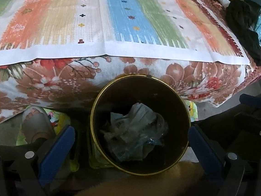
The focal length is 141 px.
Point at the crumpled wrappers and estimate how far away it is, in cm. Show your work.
Location: (136, 131)
Edge pixels: (106, 144), (165, 120)
Span in the image = √((165 − 106)² + (144 − 120)²) = 64 px
Actual span ≈ 19.6 cm
Depth = focal length × actual span ÷ span in the image = 141 × 19.6 ÷ 64 = 43.2 cm
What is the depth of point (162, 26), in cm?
40.4
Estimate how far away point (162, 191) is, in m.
0.258
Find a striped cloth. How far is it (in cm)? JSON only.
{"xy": [95, 5], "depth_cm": 37.7}
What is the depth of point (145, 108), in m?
0.434
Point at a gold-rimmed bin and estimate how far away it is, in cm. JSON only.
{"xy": [106, 94], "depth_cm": 34.0}
